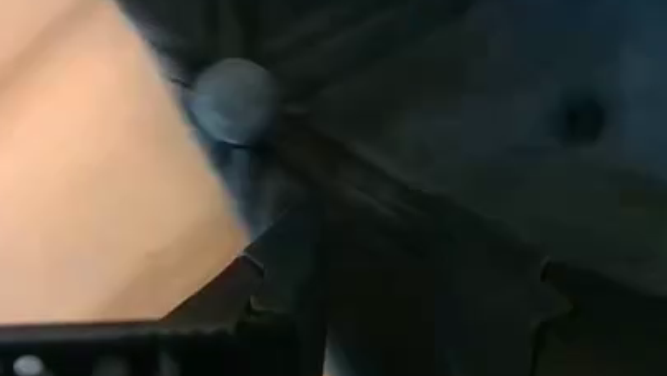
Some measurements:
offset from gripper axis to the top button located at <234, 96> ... 3 centimetres left, 2 centimetres up.
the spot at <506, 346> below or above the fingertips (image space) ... Below.
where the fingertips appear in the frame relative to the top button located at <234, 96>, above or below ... Below.
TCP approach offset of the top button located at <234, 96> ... 2 centimetres.
